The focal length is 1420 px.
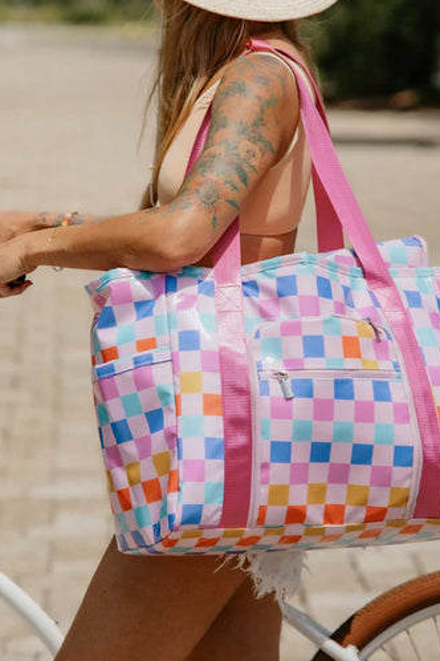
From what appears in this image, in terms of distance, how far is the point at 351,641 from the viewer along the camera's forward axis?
2303mm

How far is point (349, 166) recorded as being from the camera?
1575 centimetres

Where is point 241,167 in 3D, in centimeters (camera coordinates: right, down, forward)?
(3, -23, 199)

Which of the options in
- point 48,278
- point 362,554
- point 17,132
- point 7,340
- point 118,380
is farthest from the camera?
point 17,132

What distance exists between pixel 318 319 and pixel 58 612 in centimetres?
237

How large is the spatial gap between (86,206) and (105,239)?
33.4 feet

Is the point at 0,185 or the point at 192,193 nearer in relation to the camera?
the point at 192,193

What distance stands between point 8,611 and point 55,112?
18599mm

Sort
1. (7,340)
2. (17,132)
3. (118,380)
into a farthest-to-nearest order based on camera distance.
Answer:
(17,132) → (7,340) → (118,380)

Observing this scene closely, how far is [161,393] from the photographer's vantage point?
1942 millimetres

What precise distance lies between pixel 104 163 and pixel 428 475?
13.5 metres

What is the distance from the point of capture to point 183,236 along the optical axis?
1955mm

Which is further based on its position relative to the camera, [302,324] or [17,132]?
[17,132]

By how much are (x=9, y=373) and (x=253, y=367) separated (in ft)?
16.5

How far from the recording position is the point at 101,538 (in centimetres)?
473

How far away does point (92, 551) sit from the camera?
461 cm

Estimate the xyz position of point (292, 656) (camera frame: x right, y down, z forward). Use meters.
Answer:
(0.20, 0.89, 3.92)

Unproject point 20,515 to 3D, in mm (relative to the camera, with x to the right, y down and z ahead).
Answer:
(-689, 638, 4944)

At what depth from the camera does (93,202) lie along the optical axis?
12.3 m

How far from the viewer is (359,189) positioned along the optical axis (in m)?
13.6

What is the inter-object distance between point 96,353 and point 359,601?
2.45 metres

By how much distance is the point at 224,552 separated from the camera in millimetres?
2053

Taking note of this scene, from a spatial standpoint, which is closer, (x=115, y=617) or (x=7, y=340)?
(x=115, y=617)
